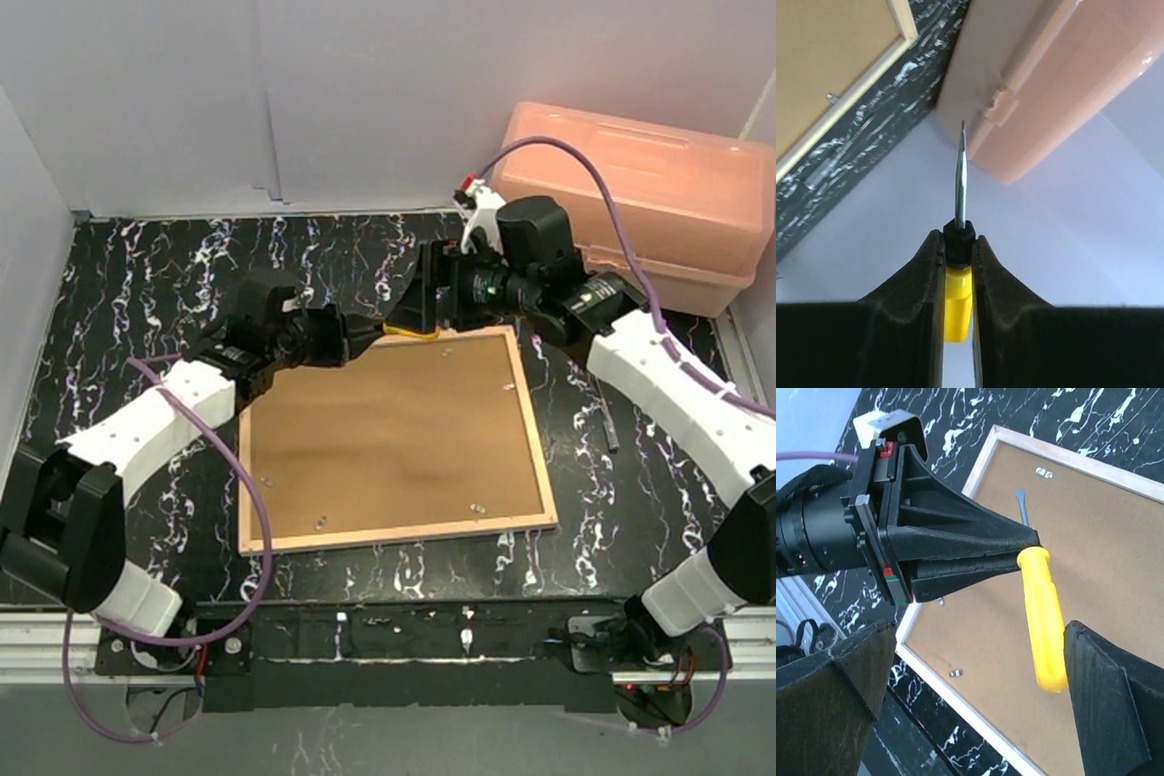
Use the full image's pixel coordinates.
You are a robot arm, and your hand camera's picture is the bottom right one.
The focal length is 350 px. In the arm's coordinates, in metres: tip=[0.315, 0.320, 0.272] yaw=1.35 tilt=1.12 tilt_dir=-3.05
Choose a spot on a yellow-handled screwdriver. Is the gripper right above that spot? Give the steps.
Yellow-handled screwdriver: pixel (1043, 618)
Going straight down, the gripper lands at: (1115, 633)
Offset right in the picture ~ 0.015 m, after correcting for the viewing angle (in raw pixels, the point is left of the landing spot)
Offset up in the picture ~ 0.004 m
Picture right, in the arm's axes = (cos(yaw), sin(yaw)) = (cos(1.35), sin(1.35)) = (0.219, 0.976)
Picture up, in the arm's axes = (-sin(yaw), cos(yaw)) = (-0.976, 0.219)
Move = offset right * picture right + offset up * picture up = 0.015 * (0.219, 0.976) + 0.004 * (-0.976, 0.219) = (-0.001, 0.016) m
Goal = tip + move = (0.315, 0.320) + (-0.001, 0.016) = (0.314, 0.336) m
Length of the move = sqrt((-0.001)**2 + 0.016**2) = 0.016 m
Lined up (within 0.02 m)? 0.016 < 0.02, so yes
